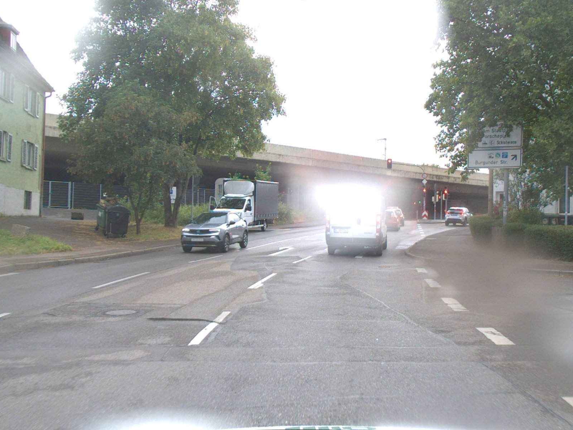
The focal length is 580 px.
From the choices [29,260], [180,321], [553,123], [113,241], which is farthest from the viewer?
[113,241]

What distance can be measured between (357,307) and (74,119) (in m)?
26.0

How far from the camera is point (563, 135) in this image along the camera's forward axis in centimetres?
1799

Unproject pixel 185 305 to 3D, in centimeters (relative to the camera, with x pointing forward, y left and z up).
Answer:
(981, 170, -146)

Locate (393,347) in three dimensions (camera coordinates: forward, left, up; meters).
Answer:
(6.85, -1.27, -1.50)

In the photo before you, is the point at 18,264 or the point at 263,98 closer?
the point at 18,264

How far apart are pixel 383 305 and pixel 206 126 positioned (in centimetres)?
2340

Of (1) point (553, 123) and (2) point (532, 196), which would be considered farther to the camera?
(2) point (532, 196)

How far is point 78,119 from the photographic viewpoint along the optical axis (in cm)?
3016

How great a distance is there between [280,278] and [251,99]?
20.3m

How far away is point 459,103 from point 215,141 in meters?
16.3

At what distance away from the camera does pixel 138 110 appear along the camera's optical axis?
2626 centimetres

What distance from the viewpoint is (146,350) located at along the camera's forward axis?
6.64 m

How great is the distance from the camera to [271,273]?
49.3ft

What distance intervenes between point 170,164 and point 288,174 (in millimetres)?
40169

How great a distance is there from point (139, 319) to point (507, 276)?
383 inches

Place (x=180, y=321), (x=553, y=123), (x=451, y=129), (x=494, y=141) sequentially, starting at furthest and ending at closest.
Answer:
(x=451, y=129) → (x=494, y=141) → (x=553, y=123) → (x=180, y=321)

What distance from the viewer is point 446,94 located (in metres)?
25.2

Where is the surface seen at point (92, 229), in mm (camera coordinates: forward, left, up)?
(28433, 9464, -691)

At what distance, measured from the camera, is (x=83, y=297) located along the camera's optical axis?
1086cm

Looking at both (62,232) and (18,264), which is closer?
(18,264)

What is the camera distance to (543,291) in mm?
11568

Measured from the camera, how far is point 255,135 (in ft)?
114
